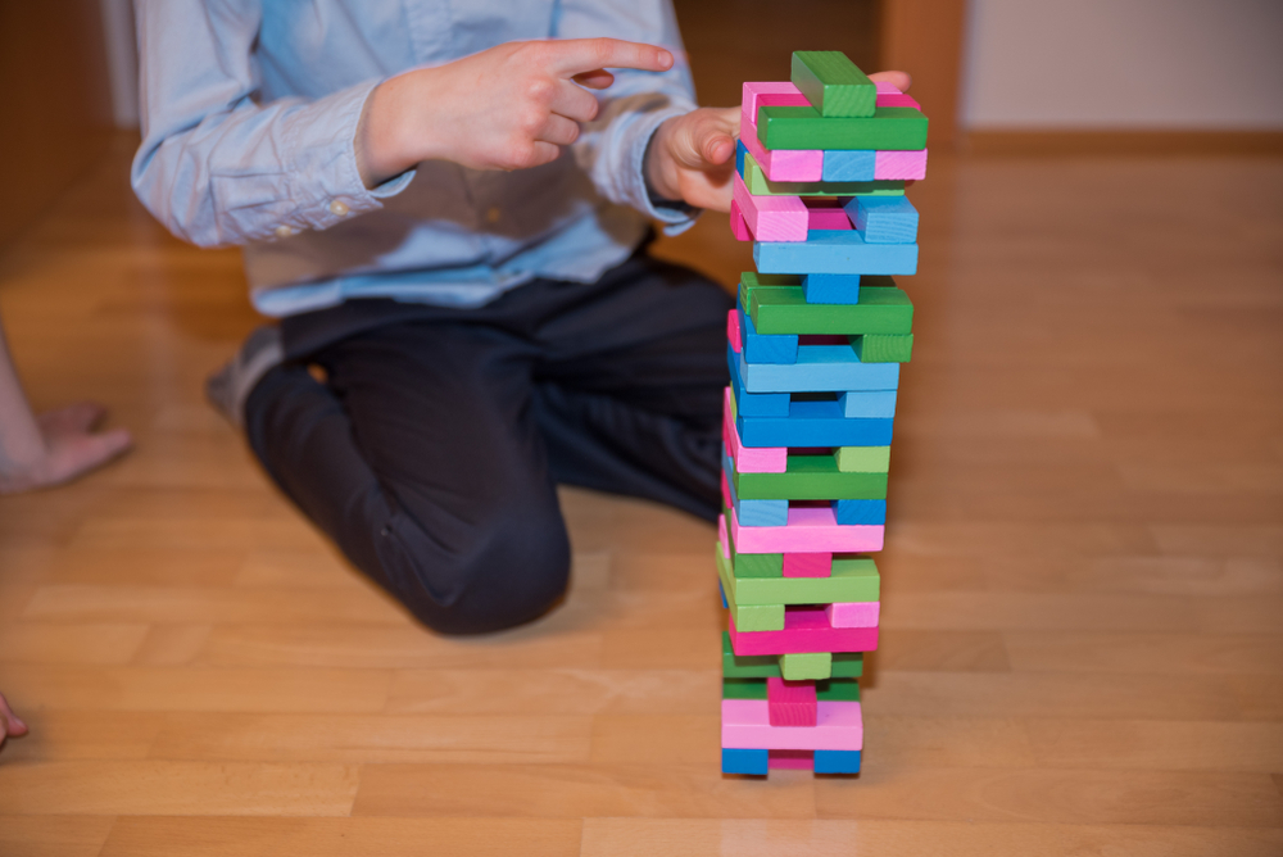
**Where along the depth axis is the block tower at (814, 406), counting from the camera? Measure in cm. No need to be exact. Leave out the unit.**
89

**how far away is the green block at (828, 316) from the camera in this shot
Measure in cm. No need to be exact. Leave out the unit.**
85

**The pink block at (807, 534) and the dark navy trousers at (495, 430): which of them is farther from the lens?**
dark navy trousers

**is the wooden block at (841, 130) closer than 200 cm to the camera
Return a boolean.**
true

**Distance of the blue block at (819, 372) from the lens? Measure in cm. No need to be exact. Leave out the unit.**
86

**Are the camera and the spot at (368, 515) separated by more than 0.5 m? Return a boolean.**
true

